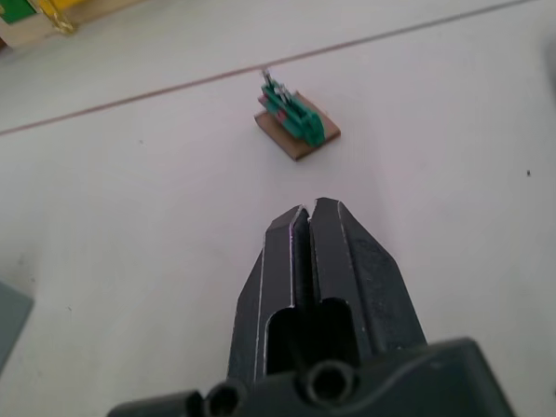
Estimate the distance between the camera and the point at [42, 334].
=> About 13.3 cm.
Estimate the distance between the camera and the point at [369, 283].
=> About 6.3 cm.
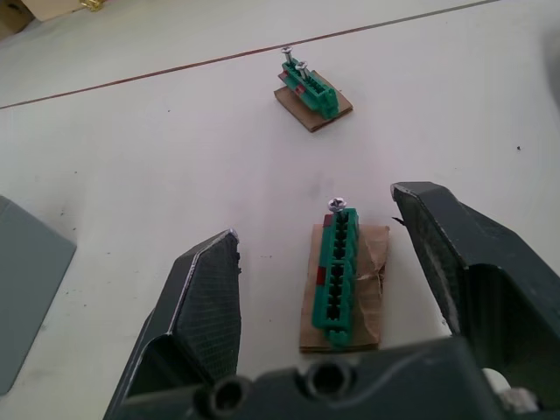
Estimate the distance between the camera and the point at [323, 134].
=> About 15.7 cm.
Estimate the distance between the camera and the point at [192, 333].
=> About 6.8 cm.
